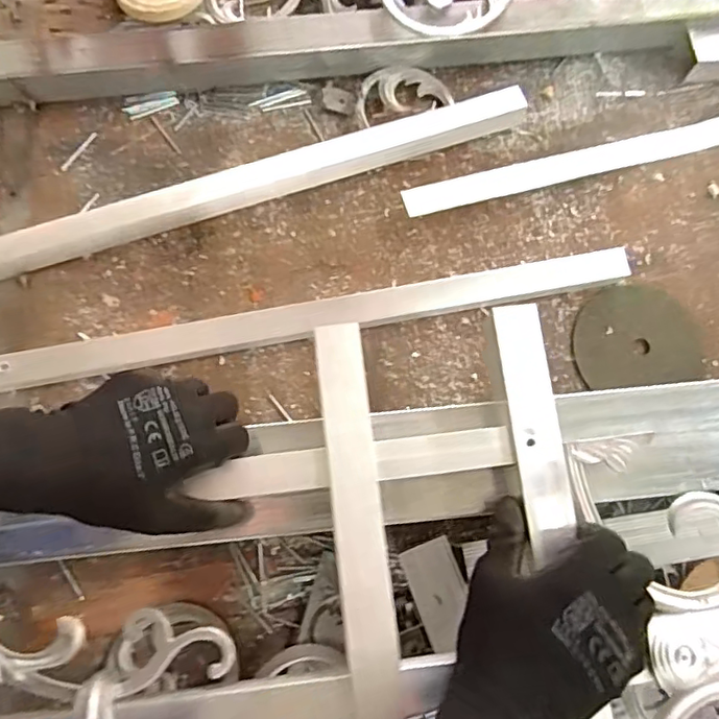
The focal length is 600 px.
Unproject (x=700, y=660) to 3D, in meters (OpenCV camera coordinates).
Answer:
(0.204, 0.179, 0.355)

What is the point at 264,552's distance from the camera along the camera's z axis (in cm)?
49.3

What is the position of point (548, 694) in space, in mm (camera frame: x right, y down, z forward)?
(101, 179, 319)

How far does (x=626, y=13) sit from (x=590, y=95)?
0.255 ft

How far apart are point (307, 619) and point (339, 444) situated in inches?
6.91

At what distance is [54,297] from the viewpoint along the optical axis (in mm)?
538

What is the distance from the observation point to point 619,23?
0.583m

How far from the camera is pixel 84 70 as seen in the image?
1.839ft

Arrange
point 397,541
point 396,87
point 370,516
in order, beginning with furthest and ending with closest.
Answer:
point 396,87, point 397,541, point 370,516

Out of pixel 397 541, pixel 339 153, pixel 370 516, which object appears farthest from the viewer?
pixel 339 153

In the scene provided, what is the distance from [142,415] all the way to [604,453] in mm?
296

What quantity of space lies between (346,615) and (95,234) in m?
0.377

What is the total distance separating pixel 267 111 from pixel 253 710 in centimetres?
51.5

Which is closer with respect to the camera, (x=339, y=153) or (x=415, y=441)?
(x=415, y=441)

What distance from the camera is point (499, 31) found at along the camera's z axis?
580mm

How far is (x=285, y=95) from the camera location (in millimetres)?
606

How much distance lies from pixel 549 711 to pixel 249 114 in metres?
0.555

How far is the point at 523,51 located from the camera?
60.1 centimetres

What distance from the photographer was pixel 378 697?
1.165 feet

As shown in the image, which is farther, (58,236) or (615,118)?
(615,118)

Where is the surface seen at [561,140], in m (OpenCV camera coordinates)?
(0.199, -0.214, 0.588)

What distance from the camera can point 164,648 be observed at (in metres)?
0.371

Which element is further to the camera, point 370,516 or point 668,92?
point 668,92
